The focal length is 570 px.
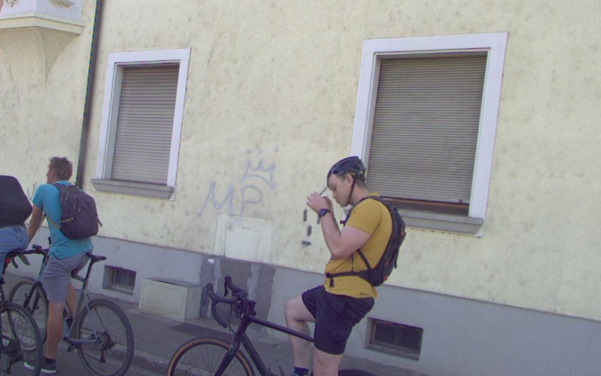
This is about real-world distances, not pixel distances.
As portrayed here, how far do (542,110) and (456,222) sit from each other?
1.37 m

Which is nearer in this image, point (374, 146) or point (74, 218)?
point (74, 218)

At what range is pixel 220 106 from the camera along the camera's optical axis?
7798mm

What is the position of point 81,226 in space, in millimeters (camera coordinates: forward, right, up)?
(4707, -1891, -312)

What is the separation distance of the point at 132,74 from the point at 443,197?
495cm

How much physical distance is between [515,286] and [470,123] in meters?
1.75

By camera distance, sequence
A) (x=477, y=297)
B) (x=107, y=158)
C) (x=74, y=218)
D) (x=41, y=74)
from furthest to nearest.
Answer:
(x=41, y=74), (x=107, y=158), (x=477, y=297), (x=74, y=218)

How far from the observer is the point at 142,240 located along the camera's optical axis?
8.08m

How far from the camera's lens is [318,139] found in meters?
7.23

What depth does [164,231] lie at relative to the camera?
26.1 ft

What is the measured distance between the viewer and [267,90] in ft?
24.8

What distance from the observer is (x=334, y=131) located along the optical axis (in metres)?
7.17

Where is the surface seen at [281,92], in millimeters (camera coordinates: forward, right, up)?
(7478, -264, 1182)

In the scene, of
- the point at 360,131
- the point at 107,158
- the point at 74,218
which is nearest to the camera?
the point at 74,218

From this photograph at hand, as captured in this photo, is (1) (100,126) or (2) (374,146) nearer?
(2) (374,146)

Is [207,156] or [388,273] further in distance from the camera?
[207,156]

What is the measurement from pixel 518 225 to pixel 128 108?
5607 millimetres

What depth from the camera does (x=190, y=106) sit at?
26.2 feet

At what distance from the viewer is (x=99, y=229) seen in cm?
485

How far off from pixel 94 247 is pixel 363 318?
2652 mm

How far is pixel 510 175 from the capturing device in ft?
21.0

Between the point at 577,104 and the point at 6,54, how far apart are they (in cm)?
849

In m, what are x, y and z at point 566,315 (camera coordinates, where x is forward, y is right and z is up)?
(6.10, 2.57, -1.22)
